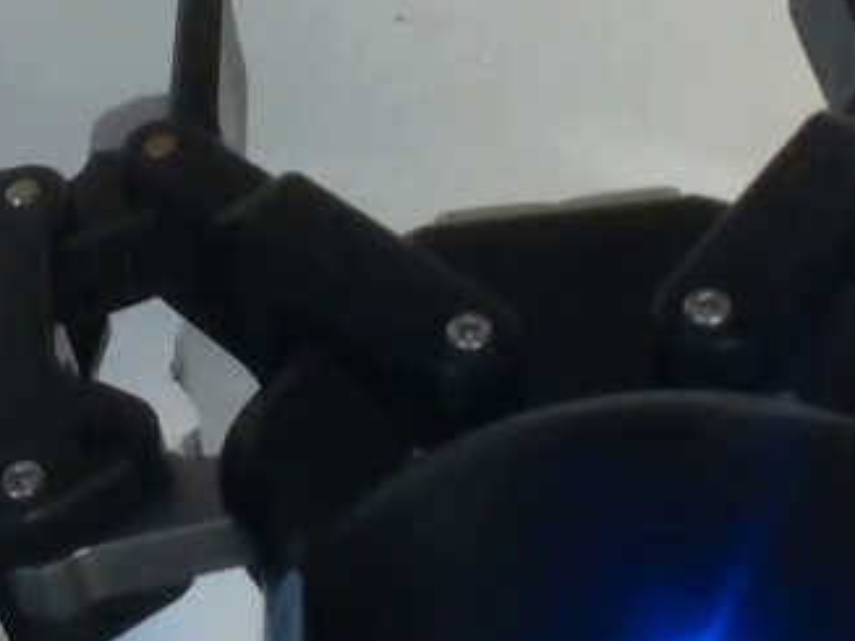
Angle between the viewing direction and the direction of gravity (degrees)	44
